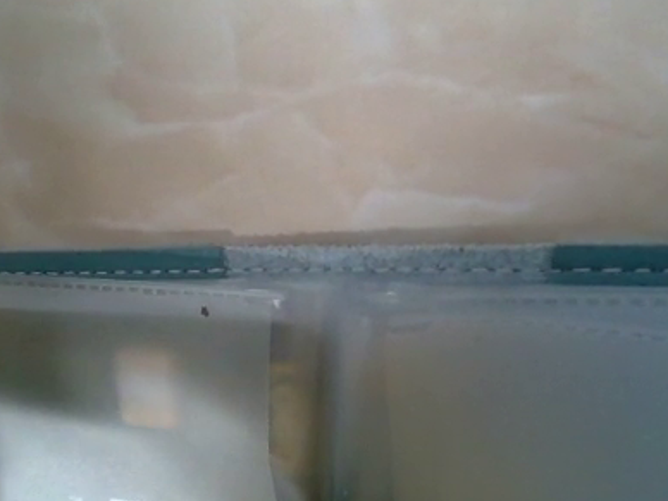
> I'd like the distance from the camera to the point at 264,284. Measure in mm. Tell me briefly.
It's roughly 91 millimeters from the lens.
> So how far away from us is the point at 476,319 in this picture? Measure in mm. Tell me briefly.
I'd say 81 millimeters.
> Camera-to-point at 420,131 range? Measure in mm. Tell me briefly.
Estimated at 84 millimeters.
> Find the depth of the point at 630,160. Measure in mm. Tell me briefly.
Maybe 77 millimeters.
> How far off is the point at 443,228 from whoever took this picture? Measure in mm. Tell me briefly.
About 84 millimeters.
